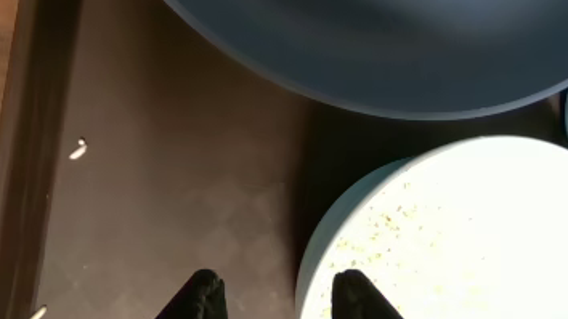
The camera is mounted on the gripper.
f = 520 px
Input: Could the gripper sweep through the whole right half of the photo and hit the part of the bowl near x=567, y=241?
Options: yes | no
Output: yes
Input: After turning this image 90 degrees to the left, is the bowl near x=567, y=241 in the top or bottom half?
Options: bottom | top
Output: top
